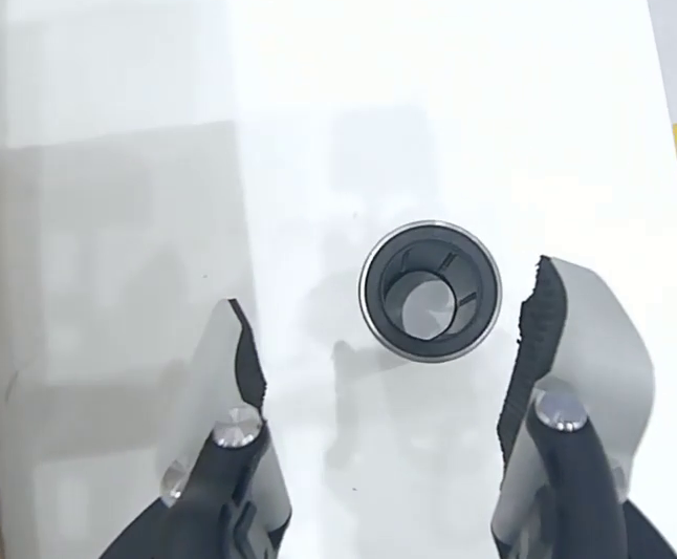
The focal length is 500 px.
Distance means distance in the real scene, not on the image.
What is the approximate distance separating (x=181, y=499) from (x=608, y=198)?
0.23 metres

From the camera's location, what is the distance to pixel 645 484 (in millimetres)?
217

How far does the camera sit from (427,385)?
23.7cm

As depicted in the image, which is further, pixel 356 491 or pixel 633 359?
pixel 356 491

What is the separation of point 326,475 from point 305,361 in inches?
2.19

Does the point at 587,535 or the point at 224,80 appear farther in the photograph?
the point at 224,80

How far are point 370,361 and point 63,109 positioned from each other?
205 millimetres

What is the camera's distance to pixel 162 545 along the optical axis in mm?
74

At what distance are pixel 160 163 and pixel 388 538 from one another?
21.7cm

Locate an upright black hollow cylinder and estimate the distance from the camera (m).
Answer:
(431, 291), 0.237 m

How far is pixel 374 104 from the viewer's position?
0.845 feet

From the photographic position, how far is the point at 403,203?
0.818ft

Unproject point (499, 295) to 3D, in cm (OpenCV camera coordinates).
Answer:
(5.5, 0.5, 16.9)

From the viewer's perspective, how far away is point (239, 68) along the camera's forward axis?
0.27 metres

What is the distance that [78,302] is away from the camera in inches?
10.38

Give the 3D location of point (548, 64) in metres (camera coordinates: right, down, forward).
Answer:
(0.107, -0.113, 0.248)

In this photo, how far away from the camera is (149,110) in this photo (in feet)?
0.89

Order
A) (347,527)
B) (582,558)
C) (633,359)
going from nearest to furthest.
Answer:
(582,558), (633,359), (347,527)
